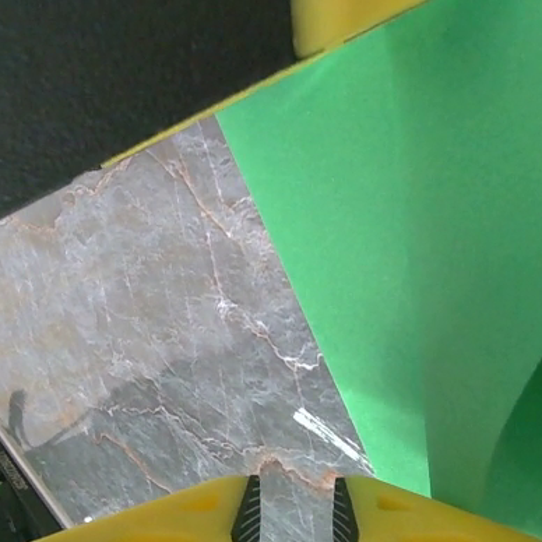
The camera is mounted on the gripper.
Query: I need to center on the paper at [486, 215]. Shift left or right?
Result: Right
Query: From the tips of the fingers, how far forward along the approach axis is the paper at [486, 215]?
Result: 1.1 cm
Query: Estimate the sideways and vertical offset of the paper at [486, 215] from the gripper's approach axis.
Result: Right by 2.8 cm, up by 4.7 cm
